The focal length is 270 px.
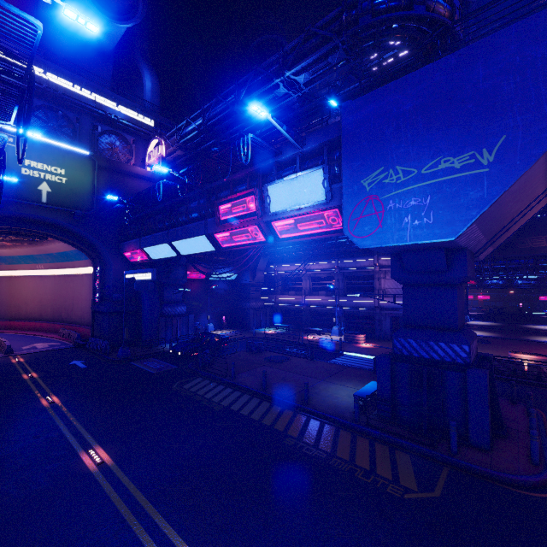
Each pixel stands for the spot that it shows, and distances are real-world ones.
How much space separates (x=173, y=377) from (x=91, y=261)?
835 inches

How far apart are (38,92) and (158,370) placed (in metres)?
27.6

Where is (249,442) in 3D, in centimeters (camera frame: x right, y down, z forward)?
(-95, 659, 1068)

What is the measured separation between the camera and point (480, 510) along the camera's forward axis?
7398mm

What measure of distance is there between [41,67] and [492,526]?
131 feet

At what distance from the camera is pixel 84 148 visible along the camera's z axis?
93.5ft

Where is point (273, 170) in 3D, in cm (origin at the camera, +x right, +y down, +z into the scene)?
(-2, -577, 1531)

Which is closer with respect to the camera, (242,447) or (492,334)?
(242,447)

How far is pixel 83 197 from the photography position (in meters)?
25.1

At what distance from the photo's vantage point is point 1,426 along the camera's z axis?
39.3 ft

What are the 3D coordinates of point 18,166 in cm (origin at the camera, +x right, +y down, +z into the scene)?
(-2041, -858, 2188)

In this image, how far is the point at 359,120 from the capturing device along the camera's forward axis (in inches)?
432

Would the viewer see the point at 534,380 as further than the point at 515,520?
Yes

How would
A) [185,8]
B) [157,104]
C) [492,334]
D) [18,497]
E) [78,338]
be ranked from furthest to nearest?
[185,8]
[157,104]
[492,334]
[78,338]
[18,497]

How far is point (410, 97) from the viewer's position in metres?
9.72

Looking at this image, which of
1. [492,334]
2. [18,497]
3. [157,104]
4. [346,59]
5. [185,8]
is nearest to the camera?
[18,497]

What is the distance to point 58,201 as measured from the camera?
23.8 metres

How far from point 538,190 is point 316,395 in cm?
1340

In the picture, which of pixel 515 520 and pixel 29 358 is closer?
pixel 515 520

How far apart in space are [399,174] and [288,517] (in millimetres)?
11140

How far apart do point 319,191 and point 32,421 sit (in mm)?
16517

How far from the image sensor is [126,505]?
24.9 ft

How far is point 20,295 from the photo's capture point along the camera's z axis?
39.1 meters
